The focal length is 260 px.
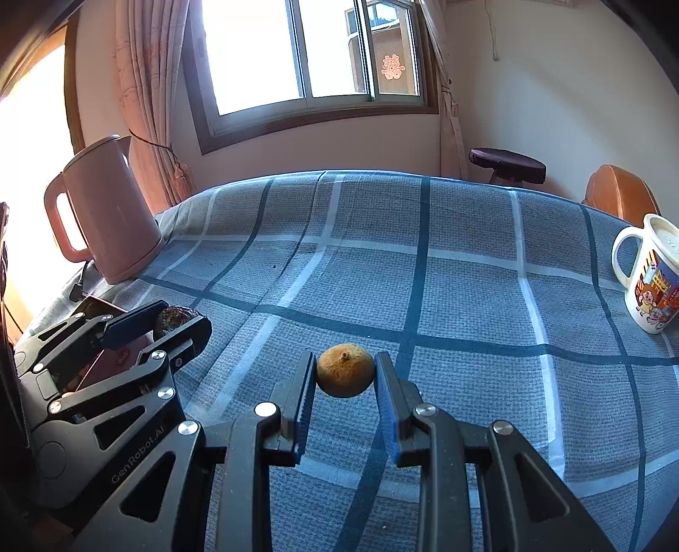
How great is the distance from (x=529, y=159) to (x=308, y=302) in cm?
207.8

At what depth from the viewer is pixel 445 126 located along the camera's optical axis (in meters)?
1.73

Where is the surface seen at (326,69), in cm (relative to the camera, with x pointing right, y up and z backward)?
(-9.1, 130.5, -110.7)

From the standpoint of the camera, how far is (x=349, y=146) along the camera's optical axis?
4.430 ft

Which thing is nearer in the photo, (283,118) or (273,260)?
(273,260)

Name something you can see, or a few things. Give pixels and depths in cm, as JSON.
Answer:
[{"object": "dark fruit", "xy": [174, 318], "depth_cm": 14.2}, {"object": "small yellow-brown fruit", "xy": [345, 369], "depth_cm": 10.5}]

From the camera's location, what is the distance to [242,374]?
0.550ft

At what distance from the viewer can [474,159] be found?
4.919ft

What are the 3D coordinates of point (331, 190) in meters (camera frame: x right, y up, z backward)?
(-0.013, 0.121, -0.296)

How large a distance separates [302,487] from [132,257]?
40.6 cm

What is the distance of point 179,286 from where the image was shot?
0.27 m

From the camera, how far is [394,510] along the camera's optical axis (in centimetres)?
9.3

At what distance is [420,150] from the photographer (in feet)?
5.73

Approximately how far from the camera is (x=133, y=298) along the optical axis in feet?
0.86

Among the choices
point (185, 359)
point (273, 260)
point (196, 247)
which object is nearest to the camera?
point (185, 359)

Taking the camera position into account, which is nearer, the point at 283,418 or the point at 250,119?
the point at 283,418

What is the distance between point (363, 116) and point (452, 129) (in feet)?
3.04

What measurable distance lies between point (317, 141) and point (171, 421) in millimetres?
1416
